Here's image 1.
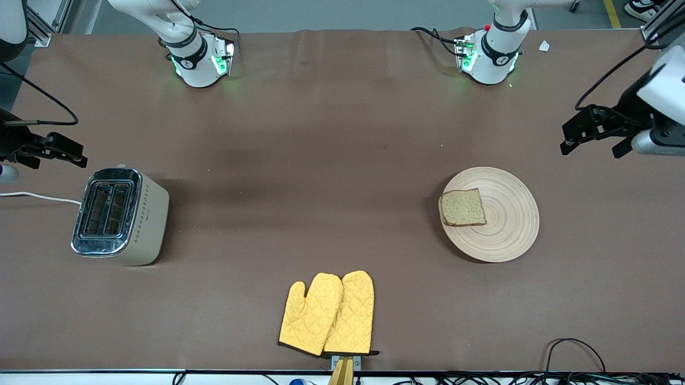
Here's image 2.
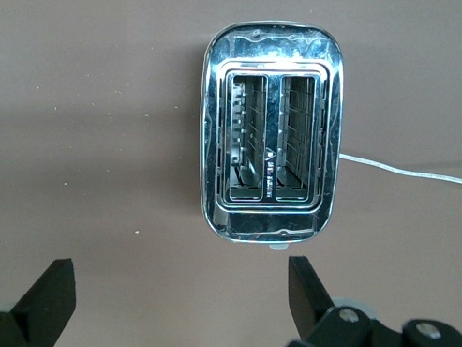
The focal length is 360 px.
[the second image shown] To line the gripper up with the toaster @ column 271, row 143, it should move 3.4 inches right and 0.8 inches up.
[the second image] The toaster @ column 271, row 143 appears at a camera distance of 15.7 inches.
